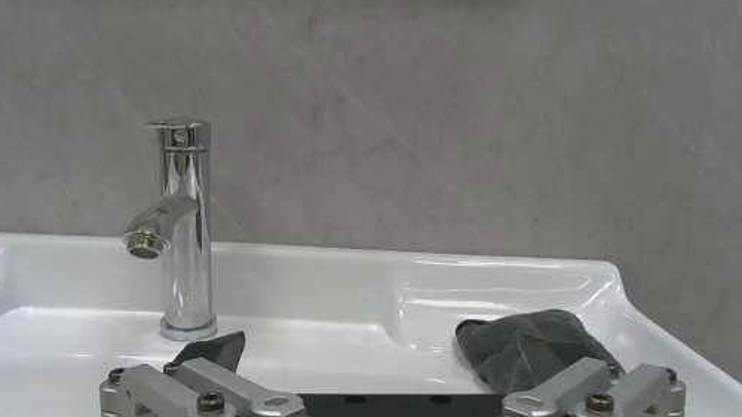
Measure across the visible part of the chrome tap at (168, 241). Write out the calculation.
Real size ≈ 19.1 cm
Edges: (165, 119), (171, 337)
Size in the image = sqrt((171 - 165)^2 + (337 - 119)^2) = 218 px
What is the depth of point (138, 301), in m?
0.562
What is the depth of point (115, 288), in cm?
56.1
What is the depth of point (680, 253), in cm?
58.7
